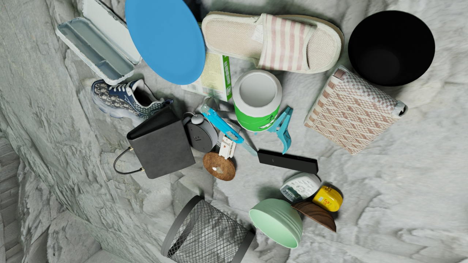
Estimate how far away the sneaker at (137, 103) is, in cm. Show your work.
Edge pixels: (90, 87), (172, 101)
True size across the view ≈ 23.2 cm
Apparent size = √((172 - 90)² + (101 - 87)²) = 83 px
Focal length ≈ 340 px
Distance from the camera = focal length · true size / apparent size = 340 · 23.2 / 83 = 95.0 cm
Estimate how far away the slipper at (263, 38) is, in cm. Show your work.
Edge pixels: (201, 30), (343, 45)
True size across the view ≈ 25.0 cm
Apparent size = √((343 - 201)² + (45 - 30)²) = 143 px
Distance from the camera = focal length · true size / apparent size = 340 · 25.0 / 143 = 59.4 cm
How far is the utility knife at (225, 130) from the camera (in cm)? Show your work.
Edge pixels: (201, 106), (256, 156)
True size across the view ≈ 17.1 cm
Apparent size = √((256 - 201)² + (156 - 106)²) = 74 px
Distance from the camera = focal length · true size / apparent size = 340 · 17.1 / 74 = 78.6 cm
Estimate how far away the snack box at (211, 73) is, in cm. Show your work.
Edge pixels: (181, 85), (229, 99)
True size across the view ≈ 11.0 cm
Apparent size = √((229 - 181)² + (99 - 85)²) = 50 px
Distance from the camera = focal length · true size / apparent size = 340 · 11.0 / 50 = 74.8 cm
